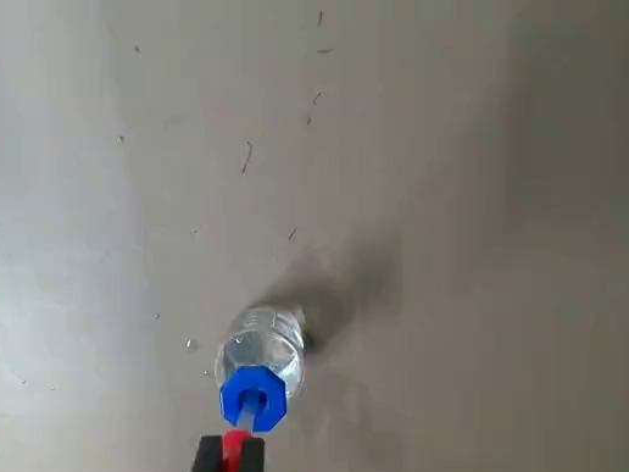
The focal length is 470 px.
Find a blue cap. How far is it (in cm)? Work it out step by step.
Pixel: (254, 381)
Endpoints: (221, 398), (285, 398)
Apparent span = 285 − 221 = 64 px
Actual span ≈ 3.4 cm
Distance from the camera = focal length × actual span ÷ apparent span = 470 × 3.4 ÷ 64 = 25.0 cm
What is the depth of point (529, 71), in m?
0.295
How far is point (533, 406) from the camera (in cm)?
35.6
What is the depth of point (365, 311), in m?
0.342
